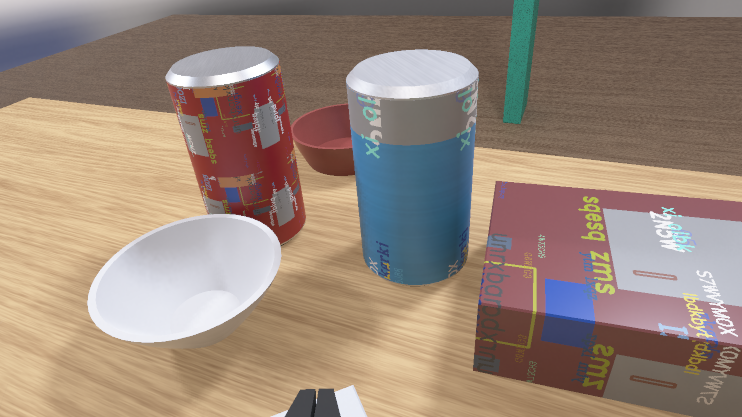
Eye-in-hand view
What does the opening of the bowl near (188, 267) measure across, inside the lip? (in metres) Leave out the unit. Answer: 0.091
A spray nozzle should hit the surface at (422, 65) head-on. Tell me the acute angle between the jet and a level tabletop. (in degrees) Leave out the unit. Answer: 90
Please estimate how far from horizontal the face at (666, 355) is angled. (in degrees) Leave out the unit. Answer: 90
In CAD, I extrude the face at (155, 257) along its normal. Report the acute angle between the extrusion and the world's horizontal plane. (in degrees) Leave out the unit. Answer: 35
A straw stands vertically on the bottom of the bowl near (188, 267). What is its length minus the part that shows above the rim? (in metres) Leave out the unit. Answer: 0.036
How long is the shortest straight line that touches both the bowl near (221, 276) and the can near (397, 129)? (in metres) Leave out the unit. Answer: 0.049
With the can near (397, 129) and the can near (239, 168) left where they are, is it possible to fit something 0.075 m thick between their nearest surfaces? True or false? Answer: false
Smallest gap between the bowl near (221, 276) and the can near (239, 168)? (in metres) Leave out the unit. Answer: 0.005
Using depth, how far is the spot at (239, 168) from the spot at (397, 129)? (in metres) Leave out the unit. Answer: 0.106
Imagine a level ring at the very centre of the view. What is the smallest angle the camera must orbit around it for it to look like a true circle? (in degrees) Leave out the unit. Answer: 56
